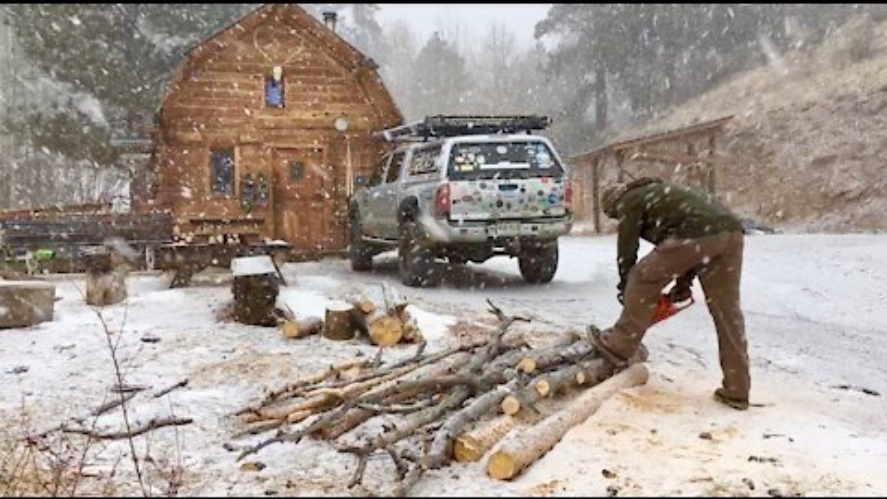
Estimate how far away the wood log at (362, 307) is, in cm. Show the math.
Endpoints: (350, 303), (374, 303)
Actual size: about 23.0 cm
Size in the image = 374 - 350 = 24 px
Focal length: about 790 px
Distance from the camera = focal length * actual size / size in the image = 790 * 23.0 / 24 = 757.1 cm
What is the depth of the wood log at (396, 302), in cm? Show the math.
Endpoints: (381, 285), (405, 309)
Actual size: about 34.5 cm
Size in the image = sqrt((405 - 381)^2 + (309 - 285)^2) = 34 px
Distance from the camera = focal length * actual size / size in the image = 790 * 34.5 / 34 = 801.6 cm
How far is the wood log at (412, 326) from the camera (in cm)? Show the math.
Endpoints: (403, 306), (416, 343)
Actual size: about 37.6 cm
Size in the image = sqrt((416 - 403)^2 + (343 - 306)^2) = 39 px
Distance from the camera = focal length * actual size / size in the image = 790 * 37.6 / 39 = 761.6 cm
